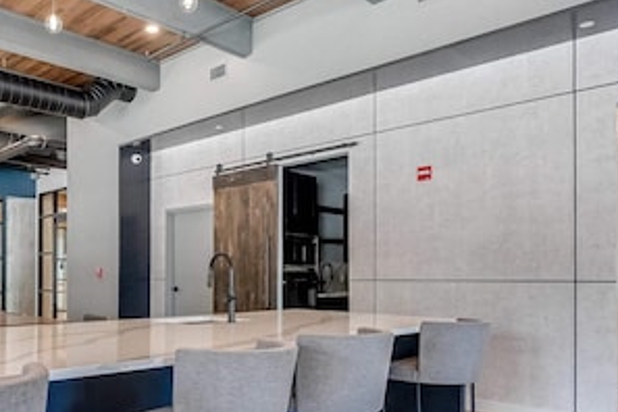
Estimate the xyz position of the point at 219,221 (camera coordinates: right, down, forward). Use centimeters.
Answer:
(-115, 20, 698)

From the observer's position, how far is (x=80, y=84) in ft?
24.5

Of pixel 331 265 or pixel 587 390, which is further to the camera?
pixel 331 265

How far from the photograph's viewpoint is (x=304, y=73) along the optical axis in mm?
5720

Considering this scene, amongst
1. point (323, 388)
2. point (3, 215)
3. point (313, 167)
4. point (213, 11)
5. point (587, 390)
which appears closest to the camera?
point (323, 388)

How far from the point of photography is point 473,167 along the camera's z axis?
5264mm

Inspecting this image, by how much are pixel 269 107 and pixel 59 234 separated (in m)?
6.57

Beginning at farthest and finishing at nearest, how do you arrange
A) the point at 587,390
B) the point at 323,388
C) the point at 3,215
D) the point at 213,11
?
the point at 3,215
the point at 213,11
the point at 587,390
the point at 323,388

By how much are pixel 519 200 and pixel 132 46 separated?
4456 millimetres

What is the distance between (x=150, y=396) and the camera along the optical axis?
2.49 m

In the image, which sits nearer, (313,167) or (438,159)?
(438,159)

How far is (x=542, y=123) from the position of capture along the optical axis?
499cm

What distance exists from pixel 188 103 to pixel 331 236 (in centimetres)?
246

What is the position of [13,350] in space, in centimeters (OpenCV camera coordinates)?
(-116, 57, 203)

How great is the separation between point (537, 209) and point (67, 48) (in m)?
4.75

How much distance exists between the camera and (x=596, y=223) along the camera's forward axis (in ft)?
15.6

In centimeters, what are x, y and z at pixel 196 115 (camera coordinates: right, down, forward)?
(-137, -107, 668)

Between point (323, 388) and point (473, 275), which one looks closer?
point (323, 388)

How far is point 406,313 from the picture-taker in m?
5.51

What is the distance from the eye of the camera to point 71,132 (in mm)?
8002

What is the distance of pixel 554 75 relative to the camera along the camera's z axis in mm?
4949

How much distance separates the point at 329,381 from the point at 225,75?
459cm

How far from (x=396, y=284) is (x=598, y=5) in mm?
2628
